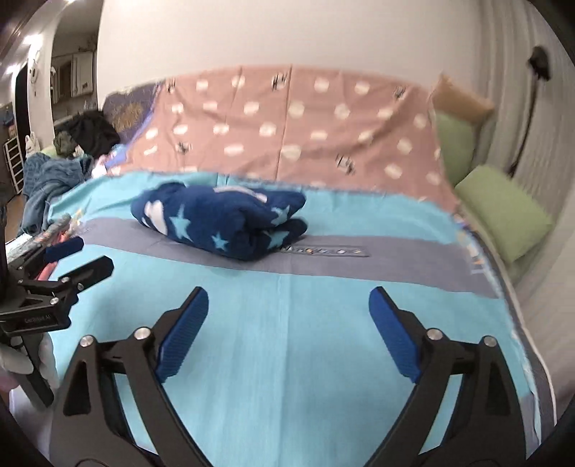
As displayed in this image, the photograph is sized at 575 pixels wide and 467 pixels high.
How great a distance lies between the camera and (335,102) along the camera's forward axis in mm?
858

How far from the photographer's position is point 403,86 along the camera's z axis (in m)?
0.83

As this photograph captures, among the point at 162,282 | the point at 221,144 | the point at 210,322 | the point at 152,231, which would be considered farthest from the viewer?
the point at 221,144

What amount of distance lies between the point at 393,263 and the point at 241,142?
0.66 m

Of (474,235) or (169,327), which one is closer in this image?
(169,327)

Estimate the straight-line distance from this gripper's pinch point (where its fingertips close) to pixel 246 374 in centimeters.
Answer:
11.7

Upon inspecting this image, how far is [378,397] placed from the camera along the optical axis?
6.07 inches

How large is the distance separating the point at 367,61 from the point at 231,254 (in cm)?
115.5

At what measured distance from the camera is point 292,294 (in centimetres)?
25.8

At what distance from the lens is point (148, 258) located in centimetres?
28.5

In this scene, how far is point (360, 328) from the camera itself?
22.2 cm

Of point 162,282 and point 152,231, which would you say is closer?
point 162,282

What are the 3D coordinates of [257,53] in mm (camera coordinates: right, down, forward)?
(-156, -893, 863)

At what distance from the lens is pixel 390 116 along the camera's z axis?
0.82m

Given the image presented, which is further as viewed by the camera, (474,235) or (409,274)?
(474,235)

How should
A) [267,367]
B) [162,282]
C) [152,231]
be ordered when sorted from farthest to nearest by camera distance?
[152,231], [162,282], [267,367]

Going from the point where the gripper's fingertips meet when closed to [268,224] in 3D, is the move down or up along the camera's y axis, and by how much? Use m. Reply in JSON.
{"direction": "up", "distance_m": 0.042}

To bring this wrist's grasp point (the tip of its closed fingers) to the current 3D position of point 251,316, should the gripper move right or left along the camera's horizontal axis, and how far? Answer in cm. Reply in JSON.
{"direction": "left", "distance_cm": 4.1}

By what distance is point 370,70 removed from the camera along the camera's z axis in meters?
0.86

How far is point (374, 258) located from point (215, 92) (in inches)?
39.97

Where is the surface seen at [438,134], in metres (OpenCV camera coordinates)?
(0.744, -0.463, 0.832)

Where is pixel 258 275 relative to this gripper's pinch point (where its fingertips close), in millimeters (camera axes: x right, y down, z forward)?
(-39, 25, 151)

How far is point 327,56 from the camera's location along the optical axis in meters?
0.85

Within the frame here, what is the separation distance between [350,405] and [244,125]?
0.93m

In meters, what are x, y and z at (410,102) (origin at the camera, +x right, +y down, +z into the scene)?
(0.600, -0.613, 0.827)

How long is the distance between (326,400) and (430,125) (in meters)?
1.15
